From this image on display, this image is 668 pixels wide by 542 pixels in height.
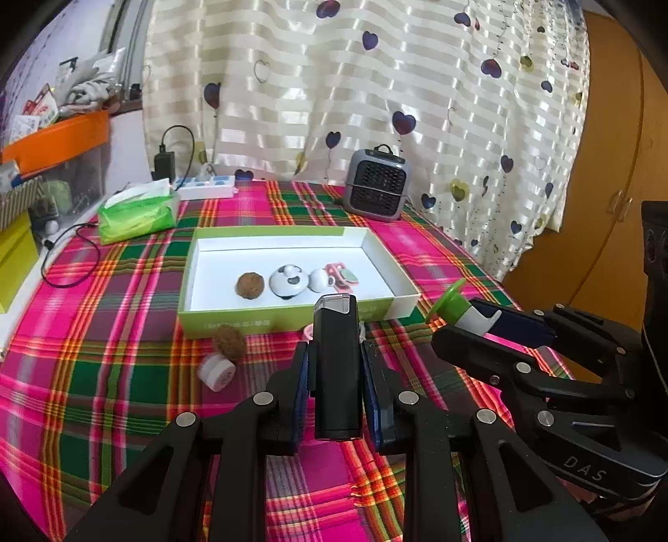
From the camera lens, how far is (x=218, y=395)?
0.17 metres

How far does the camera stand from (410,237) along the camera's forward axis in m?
0.47

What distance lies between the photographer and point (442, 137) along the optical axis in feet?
1.79

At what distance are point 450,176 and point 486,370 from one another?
736 millimetres

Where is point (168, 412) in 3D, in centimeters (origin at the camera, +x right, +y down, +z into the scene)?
(-12.7, 9.9, 14.9)

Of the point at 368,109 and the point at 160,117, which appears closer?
the point at 160,117

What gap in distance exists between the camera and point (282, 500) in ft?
0.40

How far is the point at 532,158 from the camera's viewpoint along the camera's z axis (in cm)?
59.6

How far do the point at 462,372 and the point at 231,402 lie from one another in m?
0.23

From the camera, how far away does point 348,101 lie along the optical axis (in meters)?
0.47

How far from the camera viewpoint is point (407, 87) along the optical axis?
47.7 centimetres

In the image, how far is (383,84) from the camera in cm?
47.3

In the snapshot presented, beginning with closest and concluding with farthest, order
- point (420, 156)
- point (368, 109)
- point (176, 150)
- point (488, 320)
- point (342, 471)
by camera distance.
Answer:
point (488, 320) < point (342, 471) < point (176, 150) < point (368, 109) < point (420, 156)

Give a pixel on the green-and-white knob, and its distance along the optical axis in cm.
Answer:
(453, 307), 12.2 cm

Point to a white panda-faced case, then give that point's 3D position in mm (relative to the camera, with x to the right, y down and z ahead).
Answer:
(288, 282), at (-47, -1, 266)

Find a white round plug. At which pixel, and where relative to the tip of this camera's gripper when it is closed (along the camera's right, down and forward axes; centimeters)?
[217,373], offset (-8.4, 3.1, 3.4)

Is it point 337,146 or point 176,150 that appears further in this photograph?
point 337,146

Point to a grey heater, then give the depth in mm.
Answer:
(376, 190), 455 mm

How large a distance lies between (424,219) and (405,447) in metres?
0.58

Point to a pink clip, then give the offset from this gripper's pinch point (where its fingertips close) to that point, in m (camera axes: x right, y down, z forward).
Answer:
(340, 277), offset (0.008, -0.041, 0.159)

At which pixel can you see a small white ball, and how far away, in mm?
[320,279], 280 mm

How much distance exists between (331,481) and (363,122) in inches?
25.60

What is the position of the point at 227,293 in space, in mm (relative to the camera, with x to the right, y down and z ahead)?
(-115, 11, 261)
